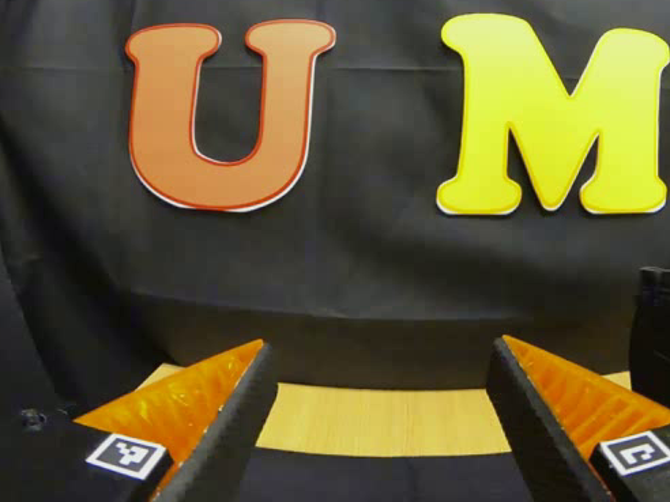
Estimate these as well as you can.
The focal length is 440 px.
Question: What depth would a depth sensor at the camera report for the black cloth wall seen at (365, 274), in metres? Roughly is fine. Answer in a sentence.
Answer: Seen from the camera, the black cloth wall seen at (365, 274) lies at a depth of 0.56 meters.

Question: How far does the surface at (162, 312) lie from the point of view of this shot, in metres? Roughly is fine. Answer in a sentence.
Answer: The estimated depth of the surface at (162, 312) from the camera is 0.61 meters.

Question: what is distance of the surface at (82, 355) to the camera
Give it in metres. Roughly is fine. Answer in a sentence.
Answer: From the viewpoint of this photo, the surface at (82, 355) is 0.65 meters away.

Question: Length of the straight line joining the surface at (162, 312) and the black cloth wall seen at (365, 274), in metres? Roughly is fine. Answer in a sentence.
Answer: The surface at (162, 312) and the black cloth wall seen at (365, 274) sit about 0.31 meters from each other.

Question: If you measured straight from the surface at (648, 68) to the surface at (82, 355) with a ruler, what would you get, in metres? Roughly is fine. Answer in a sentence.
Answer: The vector from the surface at (648, 68) to the surface at (82, 355) has a length of 1.02 meters.

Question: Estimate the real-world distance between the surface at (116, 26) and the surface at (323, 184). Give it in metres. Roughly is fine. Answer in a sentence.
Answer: In the real scene, the surface at (116, 26) and the surface at (323, 184) are separated by 0.39 meters, point to point.

